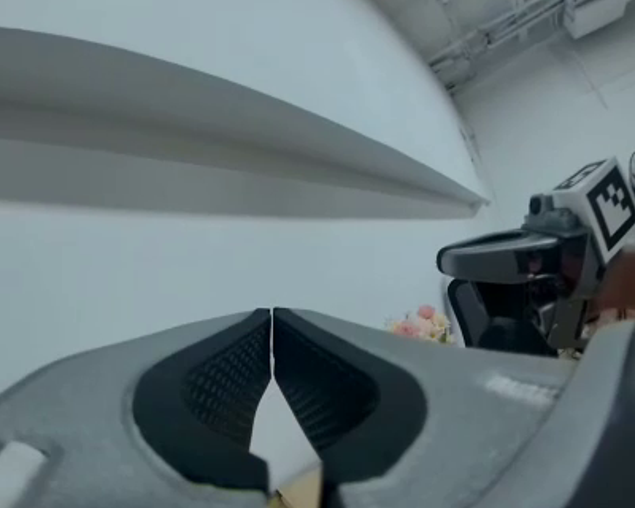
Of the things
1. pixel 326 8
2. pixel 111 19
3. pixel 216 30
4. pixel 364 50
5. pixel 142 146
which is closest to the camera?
pixel 111 19

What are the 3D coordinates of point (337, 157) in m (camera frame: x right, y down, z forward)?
(0.060, -0.261, 0.627)

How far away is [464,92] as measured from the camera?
3.015m

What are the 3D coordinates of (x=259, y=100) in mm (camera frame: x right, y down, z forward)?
(-88, -241, 319)

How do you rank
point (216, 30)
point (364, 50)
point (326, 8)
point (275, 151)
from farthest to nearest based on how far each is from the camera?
point (364, 50)
point (326, 8)
point (275, 151)
point (216, 30)

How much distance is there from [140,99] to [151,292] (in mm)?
298

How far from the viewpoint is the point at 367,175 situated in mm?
831

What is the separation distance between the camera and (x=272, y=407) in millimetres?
449

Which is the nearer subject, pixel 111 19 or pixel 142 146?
pixel 111 19

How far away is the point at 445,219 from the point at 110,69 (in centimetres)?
171.5

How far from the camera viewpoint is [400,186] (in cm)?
104.7

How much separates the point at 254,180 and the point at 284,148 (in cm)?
11.5

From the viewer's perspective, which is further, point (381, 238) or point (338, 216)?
point (381, 238)

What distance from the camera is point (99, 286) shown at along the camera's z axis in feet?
0.858

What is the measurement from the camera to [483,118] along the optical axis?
292.9 centimetres

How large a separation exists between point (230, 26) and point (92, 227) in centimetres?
40.1

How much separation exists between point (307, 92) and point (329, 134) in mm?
115

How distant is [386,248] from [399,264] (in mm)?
101

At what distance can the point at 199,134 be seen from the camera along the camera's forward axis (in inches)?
14.99

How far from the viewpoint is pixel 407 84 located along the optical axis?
1025 millimetres

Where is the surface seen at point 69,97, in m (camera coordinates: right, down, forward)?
(-0.356, -0.204, 0.182)

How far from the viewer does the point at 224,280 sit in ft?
1.336

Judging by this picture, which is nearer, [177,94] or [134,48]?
[134,48]
